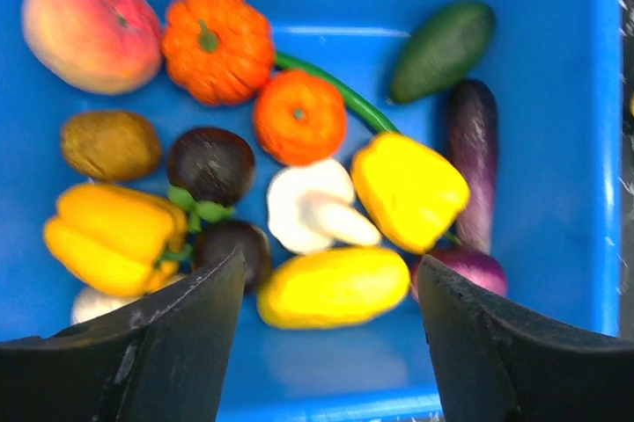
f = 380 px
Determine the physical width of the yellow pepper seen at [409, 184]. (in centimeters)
8.7 cm
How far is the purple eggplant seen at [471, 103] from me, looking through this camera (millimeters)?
301 mm
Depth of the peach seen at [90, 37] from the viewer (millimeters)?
229 mm
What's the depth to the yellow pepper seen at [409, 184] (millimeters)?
274 mm
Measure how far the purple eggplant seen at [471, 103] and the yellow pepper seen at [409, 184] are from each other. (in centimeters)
9.0 cm
